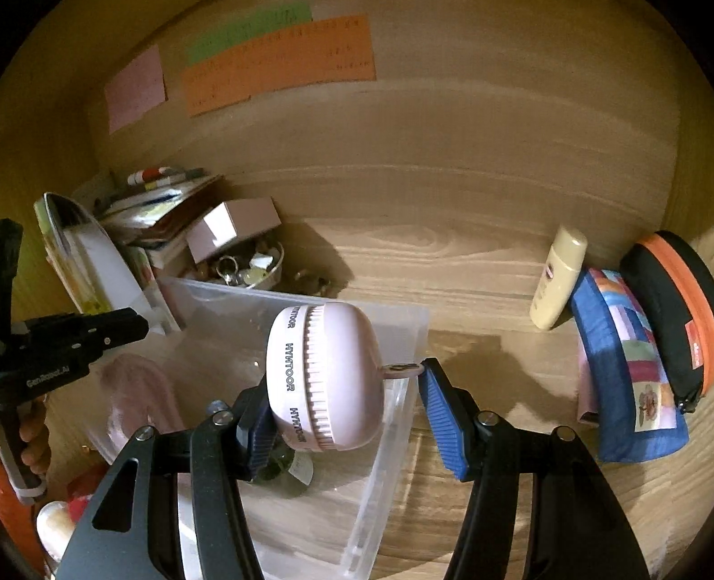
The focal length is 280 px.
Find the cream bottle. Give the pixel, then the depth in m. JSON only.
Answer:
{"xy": [558, 277], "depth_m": 0.195}

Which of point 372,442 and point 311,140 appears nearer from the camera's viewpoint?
point 372,442

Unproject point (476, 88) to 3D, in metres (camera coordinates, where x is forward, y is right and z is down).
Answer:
(0.163, 0.096, -0.160)

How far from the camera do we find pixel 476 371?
212 mm

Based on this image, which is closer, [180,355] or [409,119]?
[409,119]

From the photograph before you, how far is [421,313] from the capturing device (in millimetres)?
162

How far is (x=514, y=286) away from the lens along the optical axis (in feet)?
0.87

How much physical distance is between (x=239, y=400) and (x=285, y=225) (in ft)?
0.77

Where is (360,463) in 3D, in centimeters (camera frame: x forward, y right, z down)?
(16.3, 0.3, 11.7)

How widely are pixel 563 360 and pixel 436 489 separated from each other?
0.17 m

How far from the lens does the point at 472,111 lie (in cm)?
17.8

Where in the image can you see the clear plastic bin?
(394, 451)

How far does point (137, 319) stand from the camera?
157mm

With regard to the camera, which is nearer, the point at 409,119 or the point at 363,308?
the point at 363,308

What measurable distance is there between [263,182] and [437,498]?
316 millimetres

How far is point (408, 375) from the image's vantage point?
0.348ft

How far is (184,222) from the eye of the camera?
0.24 meters

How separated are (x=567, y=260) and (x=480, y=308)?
0.11m

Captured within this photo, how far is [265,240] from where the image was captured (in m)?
0.27
